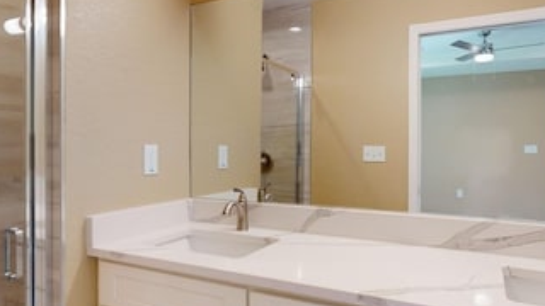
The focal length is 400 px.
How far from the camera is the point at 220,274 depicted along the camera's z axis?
45.2 inches

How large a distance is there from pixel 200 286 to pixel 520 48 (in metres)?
1.30

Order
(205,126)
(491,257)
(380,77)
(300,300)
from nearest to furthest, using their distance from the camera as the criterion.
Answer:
(300,300) < (491,257) < (380,77) < (205,126)

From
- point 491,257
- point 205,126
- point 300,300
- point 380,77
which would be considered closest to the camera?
point 300,300

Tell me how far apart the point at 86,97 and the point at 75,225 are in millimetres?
444

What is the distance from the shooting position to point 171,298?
1251 mm

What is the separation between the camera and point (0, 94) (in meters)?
1.73

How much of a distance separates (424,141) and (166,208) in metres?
1.08

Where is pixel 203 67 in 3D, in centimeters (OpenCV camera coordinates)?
(-33, -41, 190)

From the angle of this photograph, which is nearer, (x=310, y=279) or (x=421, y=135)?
(x=310, y=279)

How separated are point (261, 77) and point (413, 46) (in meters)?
0.66

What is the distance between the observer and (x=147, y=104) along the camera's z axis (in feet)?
5.41

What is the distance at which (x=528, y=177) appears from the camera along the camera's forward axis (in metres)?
1.35

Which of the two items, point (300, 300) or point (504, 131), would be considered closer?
point (300, 300)

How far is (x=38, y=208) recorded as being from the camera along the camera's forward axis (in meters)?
1.34

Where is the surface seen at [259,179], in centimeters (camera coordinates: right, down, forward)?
(-6, 12, 181)

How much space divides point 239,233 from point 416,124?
815mm

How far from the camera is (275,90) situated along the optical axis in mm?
1789

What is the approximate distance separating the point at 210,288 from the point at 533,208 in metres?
1.06

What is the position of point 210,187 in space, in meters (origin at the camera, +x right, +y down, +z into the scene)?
(-0.30, 0.16, 1.89)

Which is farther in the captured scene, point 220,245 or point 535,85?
point 220,245

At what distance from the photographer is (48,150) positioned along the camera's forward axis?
133cm

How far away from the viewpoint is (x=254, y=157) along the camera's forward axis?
1.83 m
